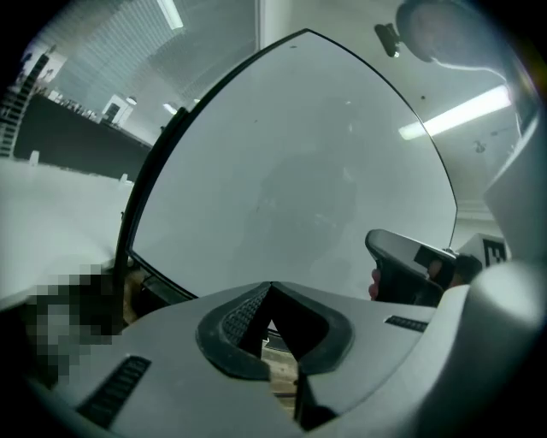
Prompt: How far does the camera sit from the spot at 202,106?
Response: 17.8 centimeters

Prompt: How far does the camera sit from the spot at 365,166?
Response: 23.0 centimeters

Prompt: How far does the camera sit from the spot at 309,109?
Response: 20.5 centimeters

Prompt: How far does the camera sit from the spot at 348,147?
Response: 22.2 centimeters

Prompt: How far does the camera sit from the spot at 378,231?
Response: 13.0 centimeters

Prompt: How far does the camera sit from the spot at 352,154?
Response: 22.4 centimeters

